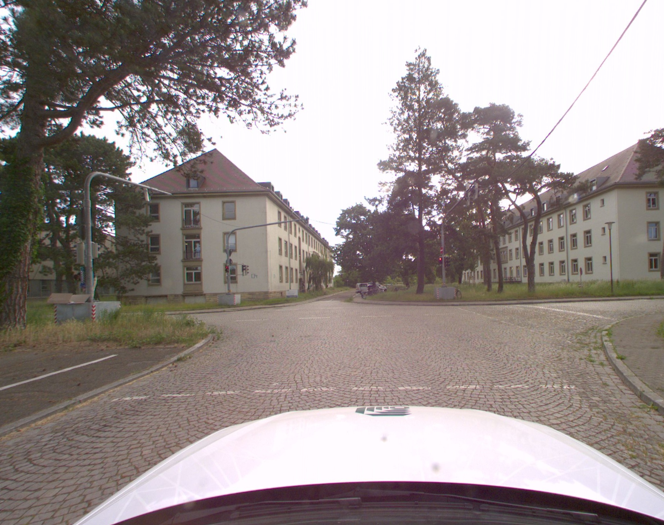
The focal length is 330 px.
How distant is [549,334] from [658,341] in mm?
2430

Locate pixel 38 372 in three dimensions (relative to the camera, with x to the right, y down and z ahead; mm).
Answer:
(-5435, 2063, 6972)

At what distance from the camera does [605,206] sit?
3595cm

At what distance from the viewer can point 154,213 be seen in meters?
43.7

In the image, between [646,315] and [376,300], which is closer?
[646,315]

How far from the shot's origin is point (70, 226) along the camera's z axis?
1212 inches

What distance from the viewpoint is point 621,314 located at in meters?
12.2

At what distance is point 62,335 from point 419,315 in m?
12.6

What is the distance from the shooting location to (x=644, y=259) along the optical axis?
33.0m

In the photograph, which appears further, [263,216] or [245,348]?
[263,216]

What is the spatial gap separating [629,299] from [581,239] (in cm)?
2546

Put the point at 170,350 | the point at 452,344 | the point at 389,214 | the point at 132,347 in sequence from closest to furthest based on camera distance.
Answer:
the point at 452,344 → the point at 170,350 → the point at 132,347 → the point at 389,214

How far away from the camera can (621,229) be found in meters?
33.5

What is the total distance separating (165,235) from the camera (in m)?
39.6

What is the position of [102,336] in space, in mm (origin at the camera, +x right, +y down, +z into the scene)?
(-6077, 2000, 9793)

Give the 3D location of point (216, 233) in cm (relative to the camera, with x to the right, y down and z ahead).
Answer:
(-1236, -302, 3890)

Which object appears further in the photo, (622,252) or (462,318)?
(622,252)

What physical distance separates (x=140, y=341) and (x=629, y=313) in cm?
1808

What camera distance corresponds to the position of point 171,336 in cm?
959

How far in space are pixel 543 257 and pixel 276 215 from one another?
139ft

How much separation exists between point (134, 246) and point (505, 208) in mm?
35472

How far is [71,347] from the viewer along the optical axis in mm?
9321

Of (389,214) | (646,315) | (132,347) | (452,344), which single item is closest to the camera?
(452,344)
